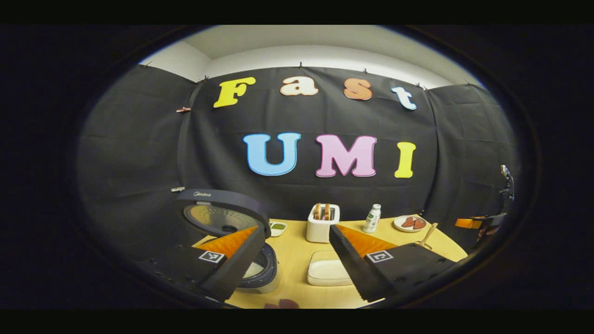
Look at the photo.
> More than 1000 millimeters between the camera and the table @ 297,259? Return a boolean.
false
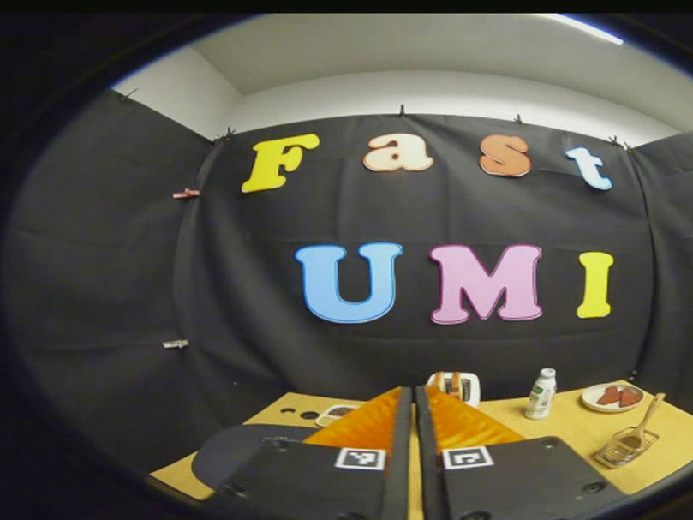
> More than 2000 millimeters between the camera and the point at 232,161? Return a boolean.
false
